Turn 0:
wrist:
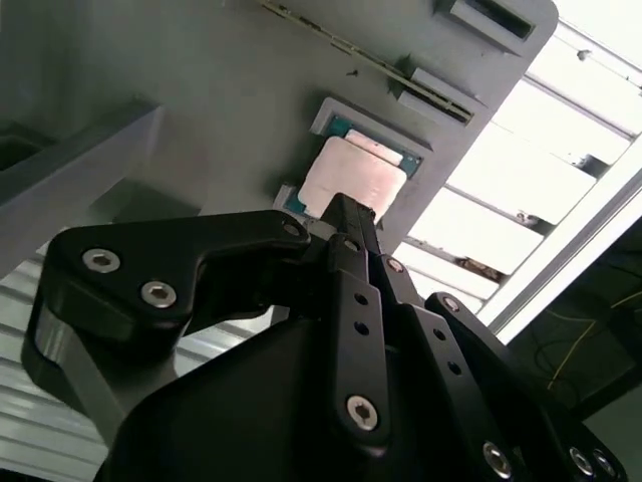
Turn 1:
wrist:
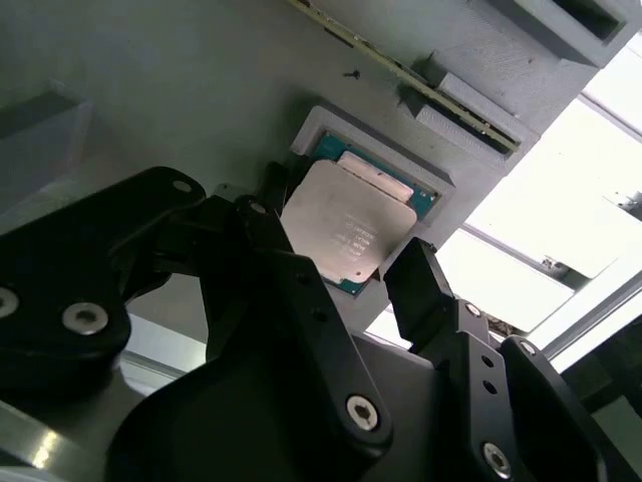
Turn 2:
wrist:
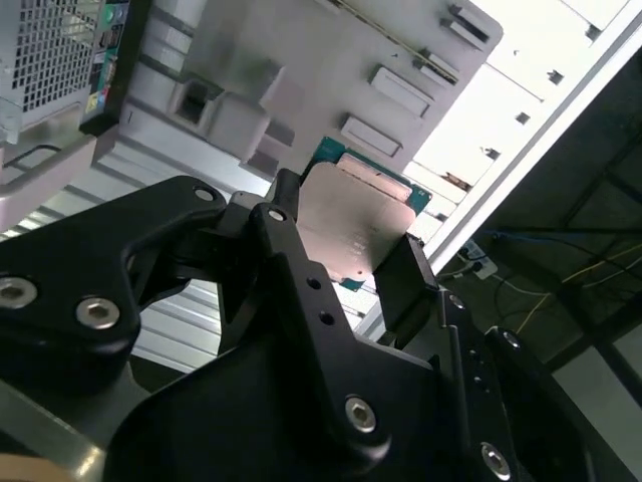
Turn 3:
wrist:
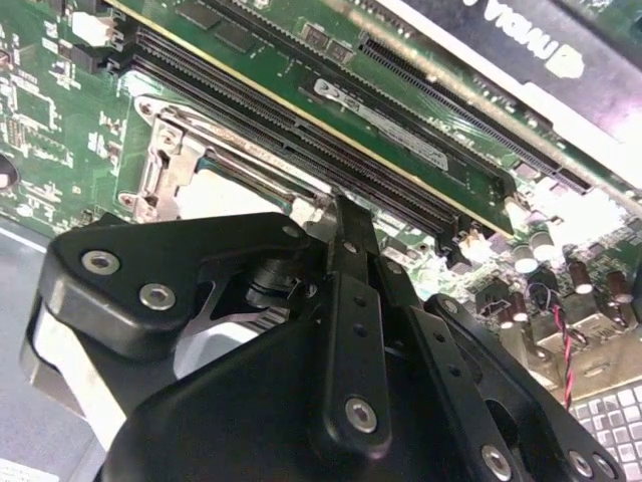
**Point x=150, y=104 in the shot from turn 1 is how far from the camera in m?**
0.138

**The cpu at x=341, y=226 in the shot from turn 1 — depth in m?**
0.145

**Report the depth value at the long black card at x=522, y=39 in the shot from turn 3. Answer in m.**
0.052

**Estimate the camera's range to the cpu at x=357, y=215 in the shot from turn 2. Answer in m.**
0.147

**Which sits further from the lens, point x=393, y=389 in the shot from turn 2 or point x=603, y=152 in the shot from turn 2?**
point x=603, y=152 in the shot from turn 2

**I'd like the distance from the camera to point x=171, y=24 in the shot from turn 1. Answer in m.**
0.125

